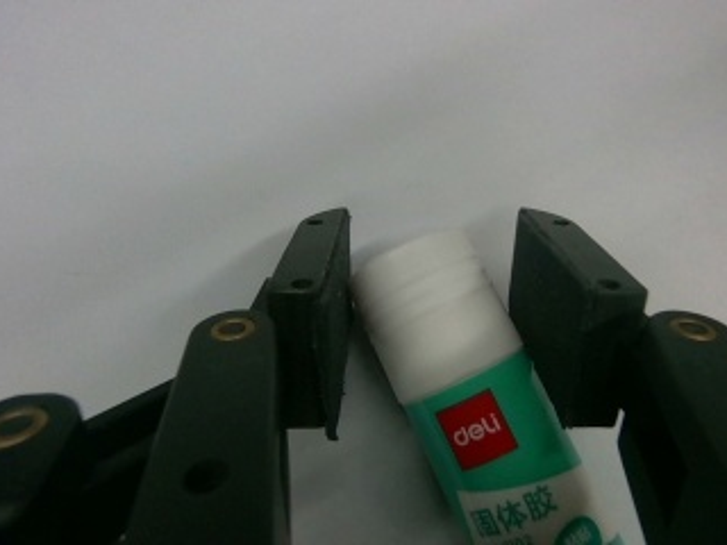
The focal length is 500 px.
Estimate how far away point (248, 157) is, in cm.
11.5
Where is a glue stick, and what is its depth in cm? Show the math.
Pixel: (505, 464)
Edge pixels: (422, 437), (538, 379)
Apparent size = sqrt((538 - 422)^2 + (437 - 379)^2) = 130 px
Actual size: about 2.2 cm
Depth = focal length * actual size / apparent size = 500 * 2.2 / 130 = 8.5 cm
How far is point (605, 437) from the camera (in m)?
0.098
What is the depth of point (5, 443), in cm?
5.4
